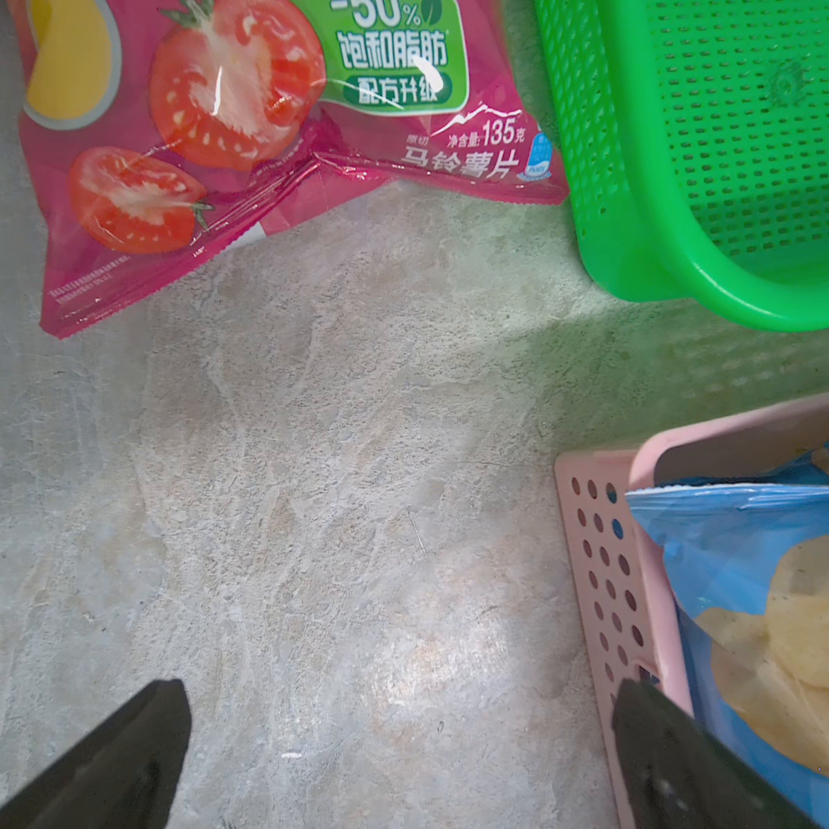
- The green basket at <824, 162>: how do the jaws need to move on all three axes to get there?
- The move is 258 mm to the right, 98 mm up and 261 mm forward.
- I need to point straight at the magenta bag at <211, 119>. How much left/right, how much up/down?
- Roughly 59 mm to the left and 104 mm up.
- Determine whether the pink basket at <594, 528> is within 300 mm of the end-effector fingertips.
- Yep.
